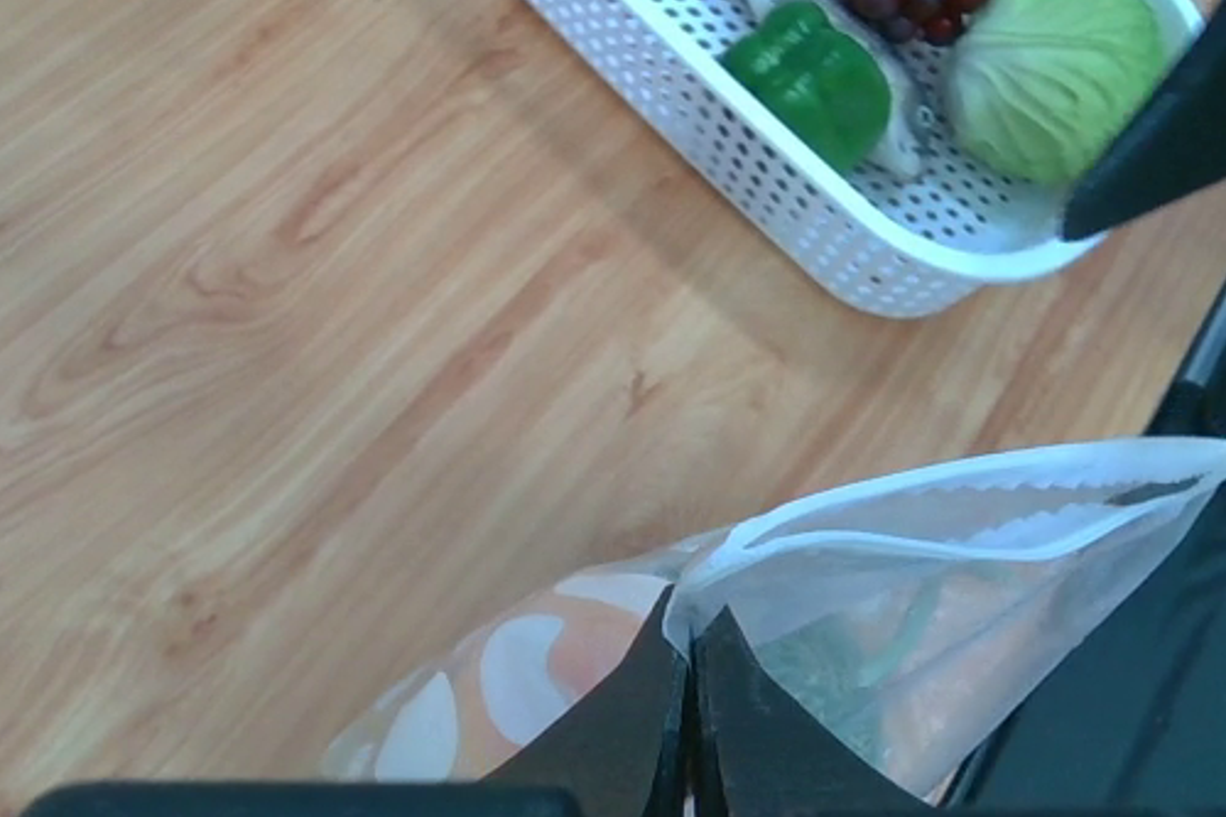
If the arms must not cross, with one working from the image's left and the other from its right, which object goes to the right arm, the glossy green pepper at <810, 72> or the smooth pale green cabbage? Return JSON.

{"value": "the smooth pale green cabbage"}

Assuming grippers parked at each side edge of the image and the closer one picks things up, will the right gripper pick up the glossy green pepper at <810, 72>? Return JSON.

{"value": "yes"}

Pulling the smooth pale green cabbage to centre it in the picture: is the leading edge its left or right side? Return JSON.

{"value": "left"}

